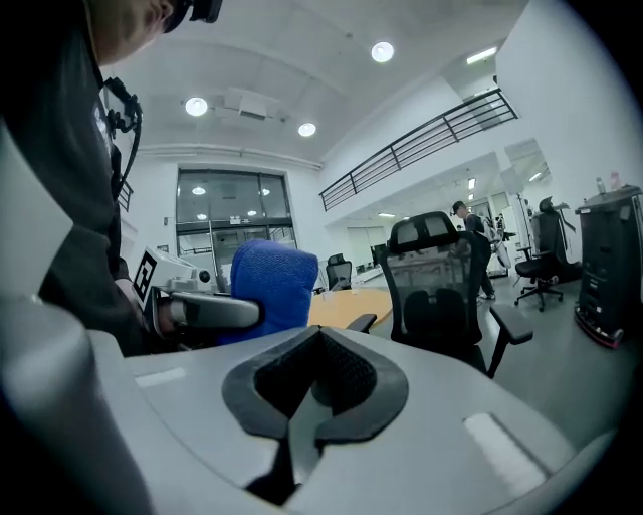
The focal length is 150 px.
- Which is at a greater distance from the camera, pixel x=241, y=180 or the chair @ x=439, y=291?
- I think pixel x=241, y=180.
